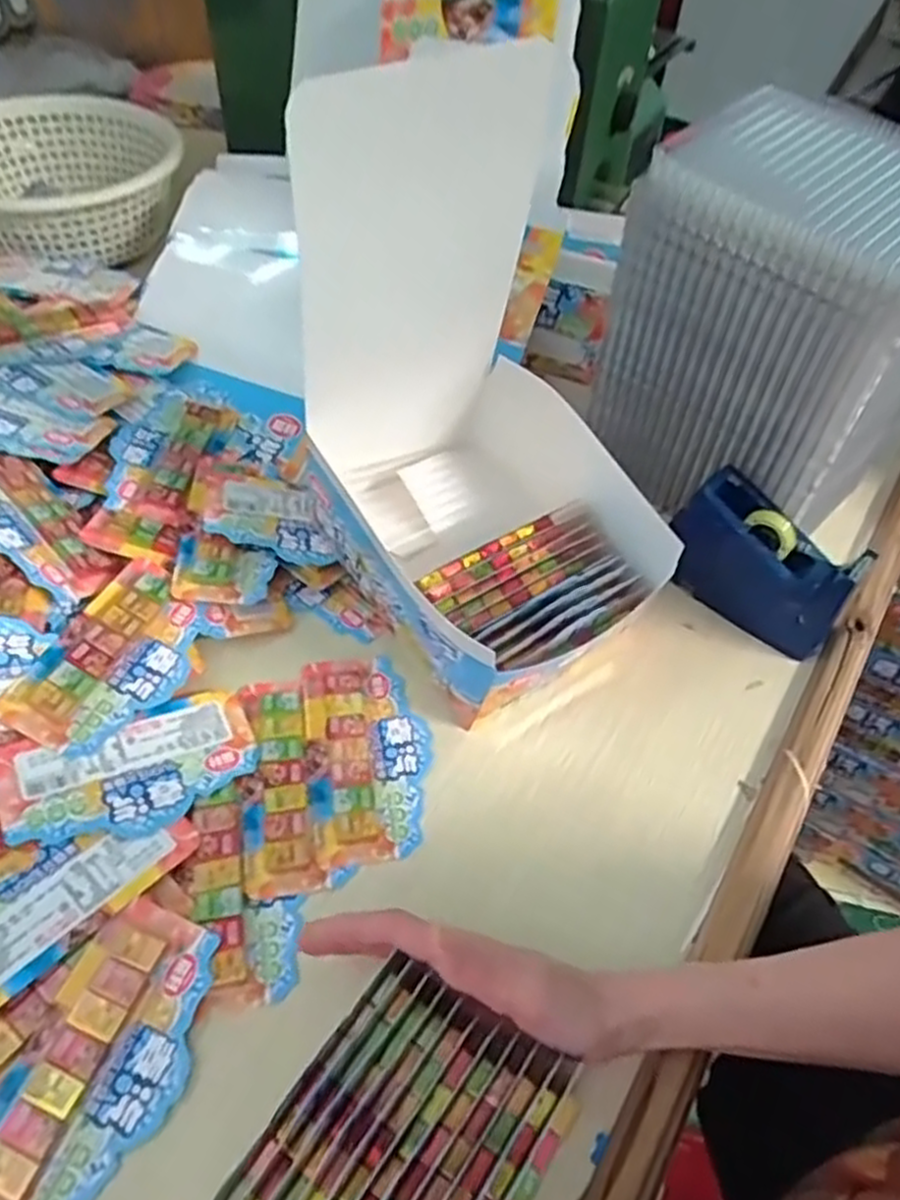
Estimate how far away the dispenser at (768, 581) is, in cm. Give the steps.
Endpoints: (677, 512), (840, 612)
Physical size ≈ 14.0 cm
Size in the image = √((840 − 677)² + (612 − 512)²) = 191 px
Focal length ≈ 780 px
Distance from the camera = focal length × physical size / size in the image = 780 × 14.0 / 191 = 57.2 cm
